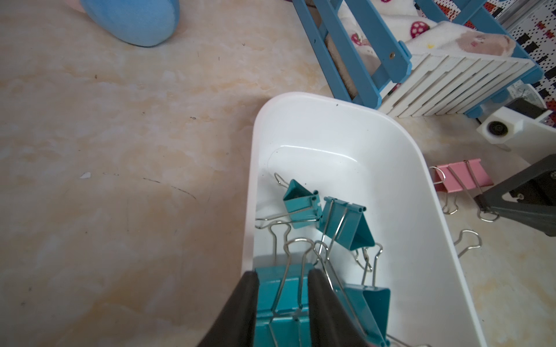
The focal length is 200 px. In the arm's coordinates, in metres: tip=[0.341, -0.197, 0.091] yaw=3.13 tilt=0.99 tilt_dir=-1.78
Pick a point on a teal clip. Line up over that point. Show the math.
Teal clip: at (283, 301)
Spot straight below the gripper: (257, 282)
Error right in the picture ≈ 0.023 m
Error up in the picture ≈ -0.013 m
Picture right, in the arm's axes = (cos(yaw), sin(yaw)) = (cos(3.13), sin(3.13)) = (-1.000, 0.012)
Picture up, in the arm's axes = (-sin(yaw), cos(yaw)) = (-0.012, -1.000)
Move = error right × picture right + error up × picture up = 0.023 × (-1.000, 0.012) + (-0.013) × (-0.012, -1.000) = (-0.023, 0.013) m
Goal = tip + move = (0.341, -0.197) + (-0.023, 0.013) = (0.318, -0.184) m
Length of the move = √((-0.023)² + 0.013²) = 0.026 m
Lined up before moving (within 0.02 m)? 0.026 ≥ 0.02, so no
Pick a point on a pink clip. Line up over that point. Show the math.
Pink clip: at (463, 179)
Spot straight below the gripper: (257, 282)
Error right in the picture ≈ 0.241 m
Error up in the picture ≈ 0.101 m
Picture right, in the arm's axes = (cos(yaw), sin(yaw)) = (cos(3.13), sin(3.13)) = (-1.000, 0.012)
Picture up, in the arm's axes = (-sin(yaw), cos(yaw)) = (-0.012, -1.000)
Move = error right × picture right + error up × picture up = 0.241 × (-1.000, 0.012) + 0.101 × (-0.012, -1.000) = (-0.242, -0.098) m
Goal = tip + move = (0.341, -0.197) + (-0.242, -0.098) = (0.099, -0.295) m
Length of the move = √((-0.242)² + (-0.098)²) = 0.261 m
Lined up before moving (within 0.02 m)? 0.261 ≥ 0.02, so no
